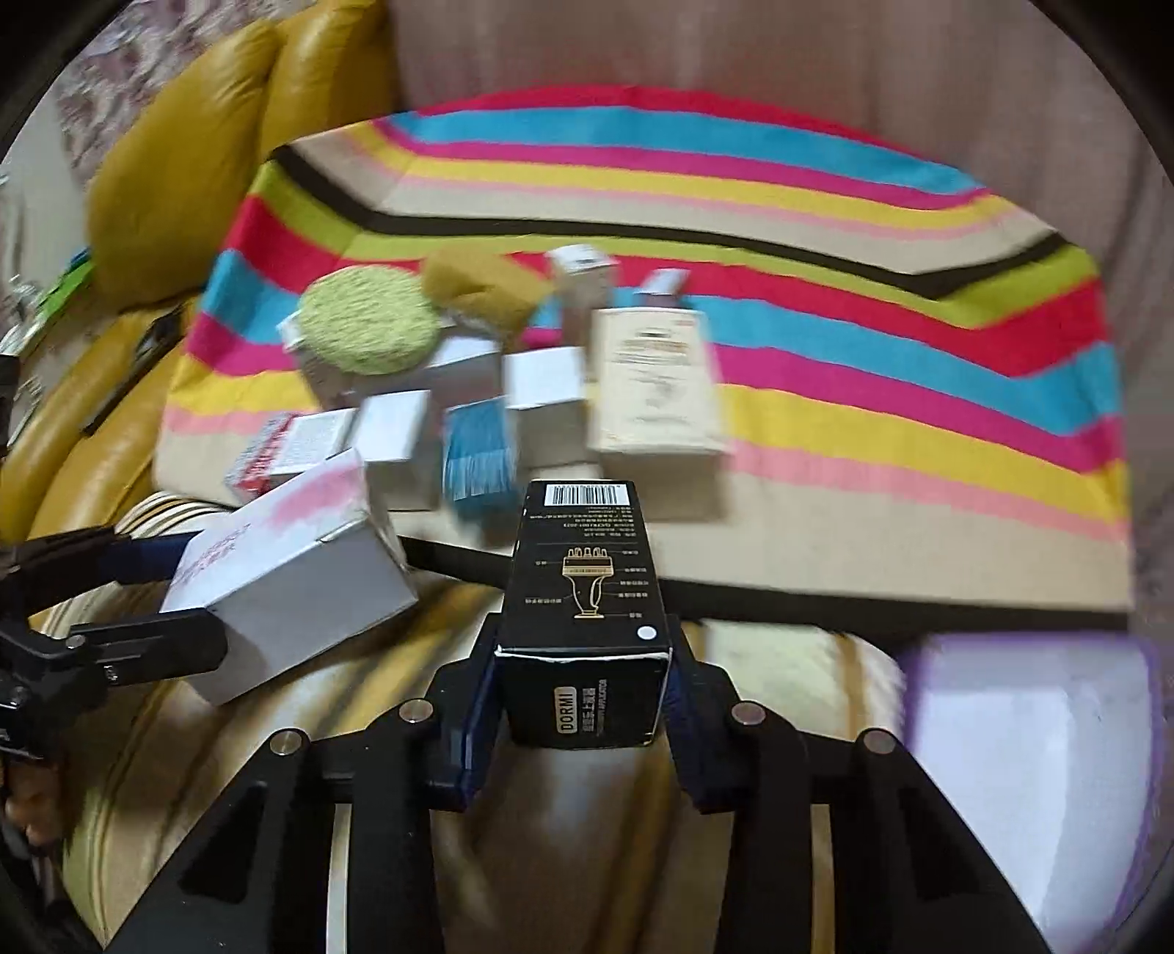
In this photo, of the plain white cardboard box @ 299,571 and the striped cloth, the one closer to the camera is the plain white cardboard box.
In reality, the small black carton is 4 centimetres wide.
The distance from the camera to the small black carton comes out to 9 centimetres.
